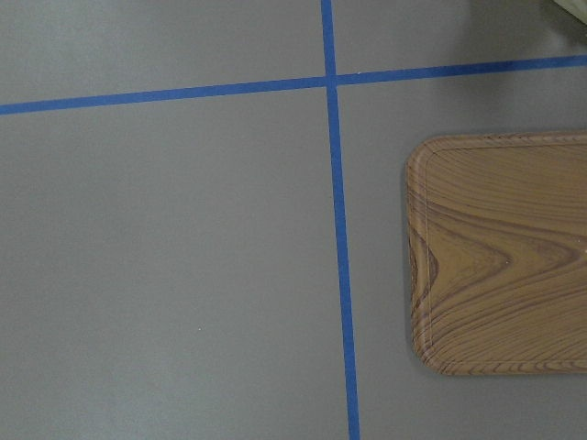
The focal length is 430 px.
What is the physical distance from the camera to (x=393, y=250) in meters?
0.400

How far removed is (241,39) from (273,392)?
34.1 cm

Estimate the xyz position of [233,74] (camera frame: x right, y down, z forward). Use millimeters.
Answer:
(-58, -142, 412)

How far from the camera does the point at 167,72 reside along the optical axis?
16.38 inches

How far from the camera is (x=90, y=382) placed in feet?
1.380

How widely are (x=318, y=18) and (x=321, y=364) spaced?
1.082ft

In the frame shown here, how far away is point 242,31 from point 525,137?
0.280 m

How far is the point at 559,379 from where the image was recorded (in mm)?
389

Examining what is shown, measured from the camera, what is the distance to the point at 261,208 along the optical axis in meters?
0.409

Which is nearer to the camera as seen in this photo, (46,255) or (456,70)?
(456,70)

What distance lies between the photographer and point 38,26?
16.76 inches

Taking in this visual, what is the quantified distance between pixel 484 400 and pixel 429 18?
0.360m

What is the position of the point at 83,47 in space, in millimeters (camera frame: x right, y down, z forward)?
(-208, -174, 422)

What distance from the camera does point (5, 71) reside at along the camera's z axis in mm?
428

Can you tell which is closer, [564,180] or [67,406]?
[564,180]

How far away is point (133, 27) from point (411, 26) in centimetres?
26.9

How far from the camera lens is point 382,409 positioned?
40.0 cm

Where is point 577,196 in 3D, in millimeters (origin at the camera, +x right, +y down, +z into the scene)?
(251, -22, 375)

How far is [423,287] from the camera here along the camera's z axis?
0.383m

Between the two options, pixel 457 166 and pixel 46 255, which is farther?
pixel 46 255

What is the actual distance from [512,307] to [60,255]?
1.409 feet
